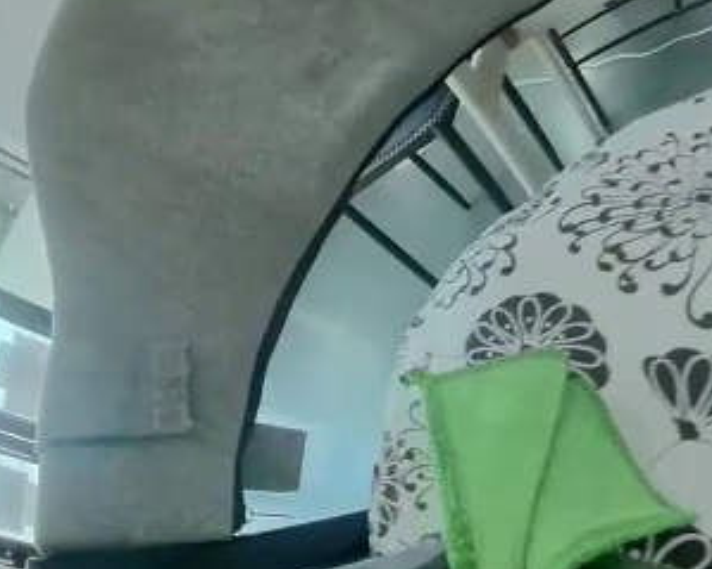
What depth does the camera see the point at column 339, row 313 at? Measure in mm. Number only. 1641
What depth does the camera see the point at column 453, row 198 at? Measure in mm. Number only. 1086
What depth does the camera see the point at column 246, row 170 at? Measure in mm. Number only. 255
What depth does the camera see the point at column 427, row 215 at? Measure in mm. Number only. 1274
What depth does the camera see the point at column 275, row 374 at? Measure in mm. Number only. 1909
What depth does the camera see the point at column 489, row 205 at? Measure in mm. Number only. 1026
